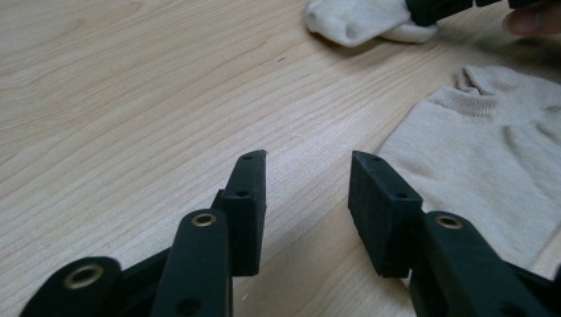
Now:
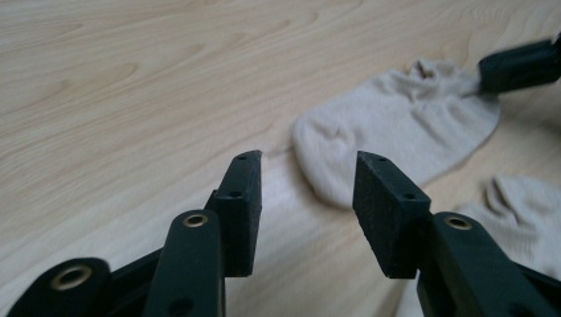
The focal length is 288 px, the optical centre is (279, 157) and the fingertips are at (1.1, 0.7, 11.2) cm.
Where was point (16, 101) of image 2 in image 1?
[43, 36]
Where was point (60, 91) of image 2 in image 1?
[77, 27]
